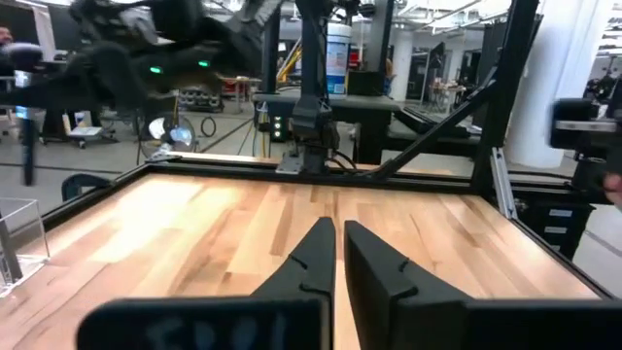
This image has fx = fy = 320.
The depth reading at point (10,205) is 0.354 meters.
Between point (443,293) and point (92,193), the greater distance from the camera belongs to point (92,193).
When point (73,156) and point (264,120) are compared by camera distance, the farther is point (73,156).
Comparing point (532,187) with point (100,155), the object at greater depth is point (100,155).
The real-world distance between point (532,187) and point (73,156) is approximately 4.081 meters.
